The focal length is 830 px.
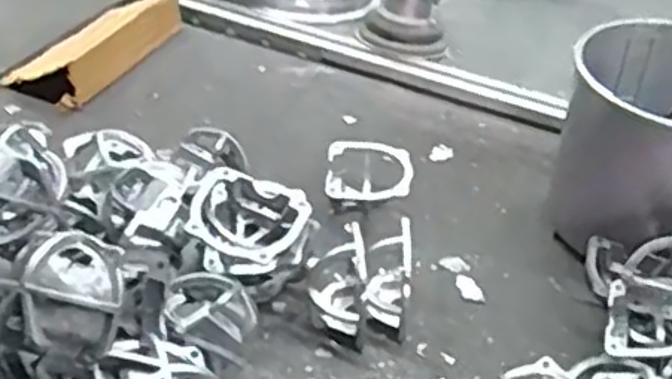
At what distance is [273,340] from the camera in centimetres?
66.3

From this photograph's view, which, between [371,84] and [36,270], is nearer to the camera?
[36,270]

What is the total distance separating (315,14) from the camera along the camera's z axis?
1.097m

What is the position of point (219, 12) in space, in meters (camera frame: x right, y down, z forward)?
(-0.145, -0.222, 1.083)

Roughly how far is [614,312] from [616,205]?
0.362ft

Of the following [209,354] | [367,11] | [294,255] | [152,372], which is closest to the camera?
[152,372]

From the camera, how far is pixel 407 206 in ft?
2.643

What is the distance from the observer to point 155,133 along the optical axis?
90.8 cm

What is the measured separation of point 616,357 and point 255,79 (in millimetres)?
547

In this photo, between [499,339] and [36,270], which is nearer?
[36,270]

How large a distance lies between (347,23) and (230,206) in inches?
18.53

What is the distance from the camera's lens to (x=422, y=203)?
81.5 centimetres

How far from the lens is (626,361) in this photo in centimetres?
60.3

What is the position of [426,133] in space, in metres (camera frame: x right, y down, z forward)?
(0.103, -0.061, 0.924)

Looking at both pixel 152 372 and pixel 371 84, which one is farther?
pixel 371 84

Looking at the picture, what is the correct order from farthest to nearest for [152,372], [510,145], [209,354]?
[510,145]
[209,354]
[152,372]

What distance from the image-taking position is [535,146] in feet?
3.015

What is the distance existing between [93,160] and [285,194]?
183 millimetres

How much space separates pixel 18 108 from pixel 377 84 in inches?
15.52

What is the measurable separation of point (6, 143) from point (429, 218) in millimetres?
378

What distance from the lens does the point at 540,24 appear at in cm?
115.7

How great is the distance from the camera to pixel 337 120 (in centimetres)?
93.0

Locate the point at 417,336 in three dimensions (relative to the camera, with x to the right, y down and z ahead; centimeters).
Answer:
(6.8, 12.0, 67.2)
